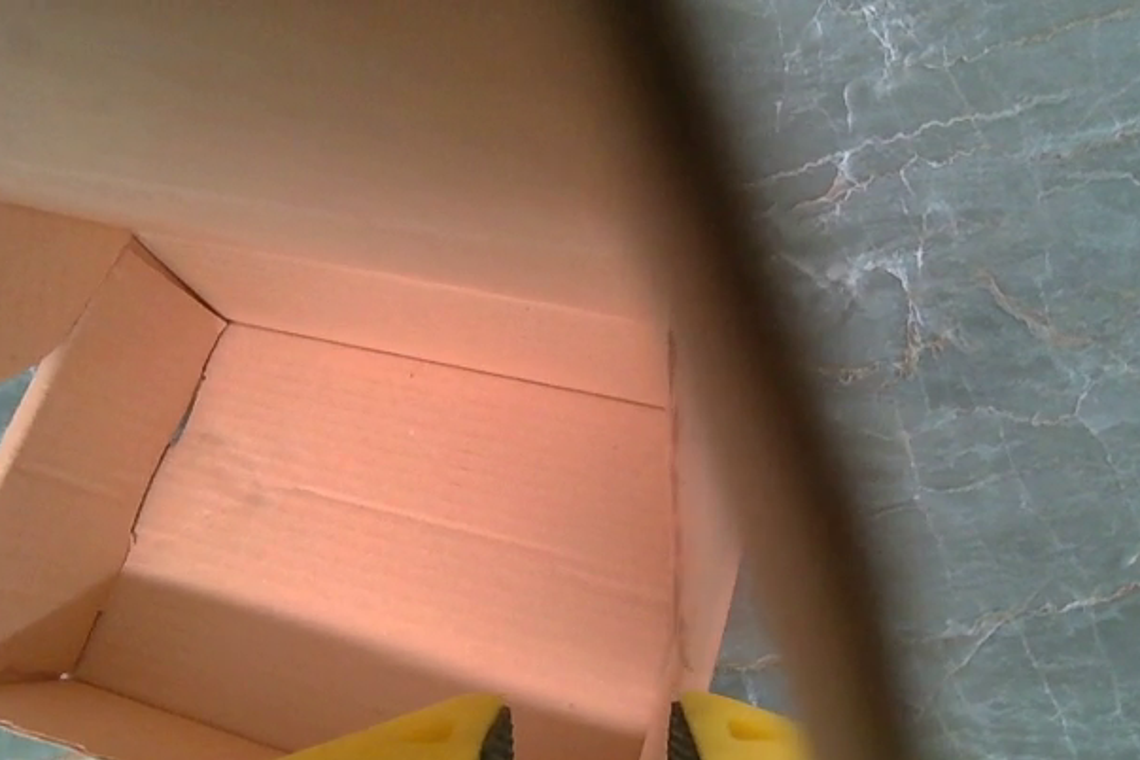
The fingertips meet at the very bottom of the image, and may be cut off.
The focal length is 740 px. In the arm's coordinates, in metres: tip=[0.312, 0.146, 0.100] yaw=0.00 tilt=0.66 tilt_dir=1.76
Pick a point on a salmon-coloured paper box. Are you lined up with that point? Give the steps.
Salmon-coloured paper box: at (346, 462)
Spot straight below the gripper: (643, 663)
Gap right in the image ~ -0.078 m
Gap up in the image ~ 0.050 m
Image right, in the arm's axes = (cos(yaw), sin(yaw)) = (cos(0.00), sin(0.00)) = (1.000, 0.000)
Image up, in the arm's axes = (-sin(yaw), cos(yaw)) = (0.000, 1.000)
Move = gap right * image right + gap up * image up = -0.078 * (1.000, 0.000) + 0.050 * (0.000, 1.000) = (-0.078, 0.050) m
Goal = tip + move = (0.312, 0.146) + (-0.078, 0.050) = (0.234, 0.196) m
Length of the move = sqrt((-0.078)**2 + 0.050**2) = 0.093 m
Lined up (within 0.02 m)? 0.093 >= 0.02, so no
